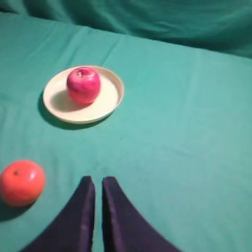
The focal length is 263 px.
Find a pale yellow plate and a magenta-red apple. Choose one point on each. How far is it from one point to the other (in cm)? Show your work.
Pale yellow plate: pixel (108, 102), depth ≈ 61.4 cm
Magenta-red apple: pixel (84, 85), depth ≈ 54.9 cm
Gap in the image plane ≈ 6.1 cm
Depth gap = 61.4 - 54.9 = 6.5 cm
Distance = √(gap in the image plane² + depth gap²) = √(6.1² + 6.5²) = 8.9 cm
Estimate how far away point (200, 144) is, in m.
0.541
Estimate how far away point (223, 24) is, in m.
0.691
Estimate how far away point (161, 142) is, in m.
0.542
